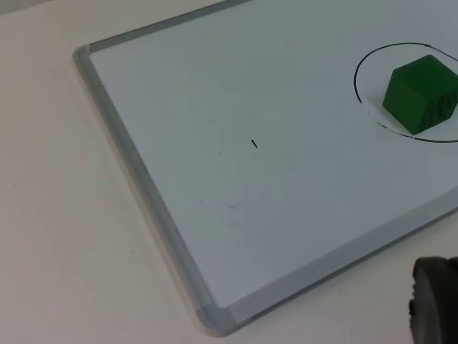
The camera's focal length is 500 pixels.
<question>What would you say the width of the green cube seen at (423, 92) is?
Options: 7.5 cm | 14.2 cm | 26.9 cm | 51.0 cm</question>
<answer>7.5 cm</answer>
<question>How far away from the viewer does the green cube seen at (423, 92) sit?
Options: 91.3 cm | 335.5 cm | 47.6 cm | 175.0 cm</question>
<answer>47.6 cm</answer>
